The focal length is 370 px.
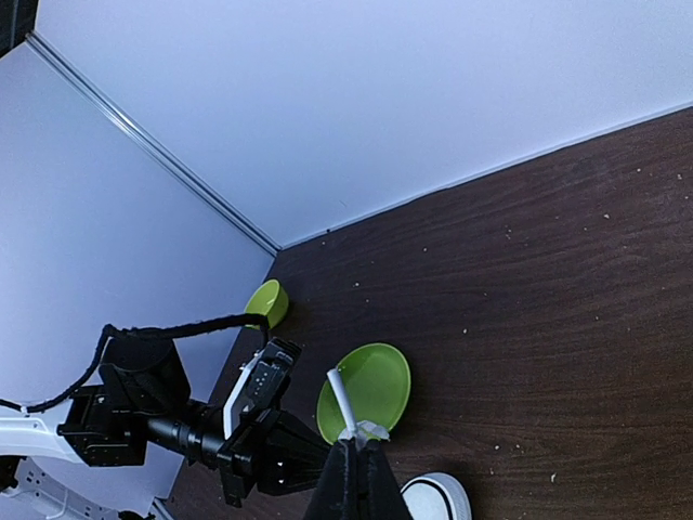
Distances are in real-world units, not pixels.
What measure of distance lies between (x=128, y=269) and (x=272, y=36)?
1.892 ft

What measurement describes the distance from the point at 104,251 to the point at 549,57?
2.978 feet

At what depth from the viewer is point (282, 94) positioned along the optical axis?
0.61 metres

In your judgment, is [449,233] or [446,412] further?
[449,233]

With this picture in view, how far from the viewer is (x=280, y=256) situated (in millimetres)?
949

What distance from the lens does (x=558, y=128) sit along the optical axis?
484 mm

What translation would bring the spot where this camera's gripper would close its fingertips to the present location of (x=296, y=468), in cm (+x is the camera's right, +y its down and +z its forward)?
(-4.9, 12.4, 18.2)

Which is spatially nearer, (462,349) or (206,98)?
(462,349)

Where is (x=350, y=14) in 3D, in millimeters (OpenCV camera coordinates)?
(-2, -355, 457)

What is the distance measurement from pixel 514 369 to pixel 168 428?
342 millimetres

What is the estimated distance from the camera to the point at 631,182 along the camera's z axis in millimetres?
360

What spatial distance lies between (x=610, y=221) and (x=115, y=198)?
3.062 feet

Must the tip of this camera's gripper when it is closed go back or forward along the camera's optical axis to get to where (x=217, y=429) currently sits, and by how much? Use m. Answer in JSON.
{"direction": "forward", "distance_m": 0.183}

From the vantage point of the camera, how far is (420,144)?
1.993 feet

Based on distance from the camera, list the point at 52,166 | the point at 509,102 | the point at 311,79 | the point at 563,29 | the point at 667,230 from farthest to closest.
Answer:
the point at 52,166 > the point at 311,79 > the point at 509,102 > the point at 563,29 > the point at 667,230

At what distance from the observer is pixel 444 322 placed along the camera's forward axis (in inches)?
17.84

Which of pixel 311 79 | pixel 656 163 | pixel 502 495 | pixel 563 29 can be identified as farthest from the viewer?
pixel 311 79

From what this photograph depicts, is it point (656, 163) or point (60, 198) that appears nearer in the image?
point (656, 163)

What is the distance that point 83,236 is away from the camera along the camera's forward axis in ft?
2.15

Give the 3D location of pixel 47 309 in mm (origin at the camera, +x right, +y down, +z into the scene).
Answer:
(-623, 105, 566)

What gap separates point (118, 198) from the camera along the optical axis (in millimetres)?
732

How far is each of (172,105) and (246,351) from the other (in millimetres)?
569

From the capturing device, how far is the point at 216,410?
0.29 meters

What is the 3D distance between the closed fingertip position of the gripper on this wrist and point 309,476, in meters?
0.23

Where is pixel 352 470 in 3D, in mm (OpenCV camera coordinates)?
(0, 49, 75)

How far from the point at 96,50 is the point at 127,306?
23.52 inches

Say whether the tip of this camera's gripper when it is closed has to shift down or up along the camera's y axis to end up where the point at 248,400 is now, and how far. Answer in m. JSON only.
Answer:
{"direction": "down", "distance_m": 0.054}
